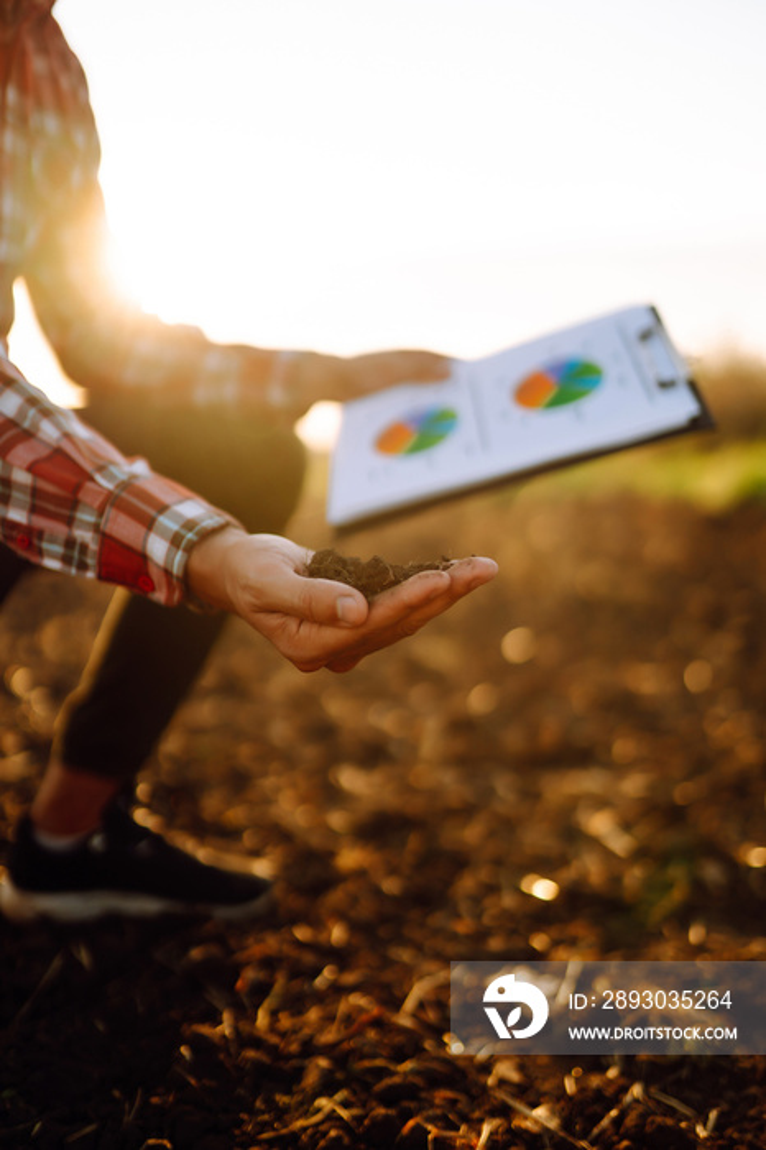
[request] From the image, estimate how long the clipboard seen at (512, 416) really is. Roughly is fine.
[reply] about 30 cm
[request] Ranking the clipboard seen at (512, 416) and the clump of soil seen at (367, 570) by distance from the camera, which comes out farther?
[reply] the clipboard
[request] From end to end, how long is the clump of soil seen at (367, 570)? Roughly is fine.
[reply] about 7 cm
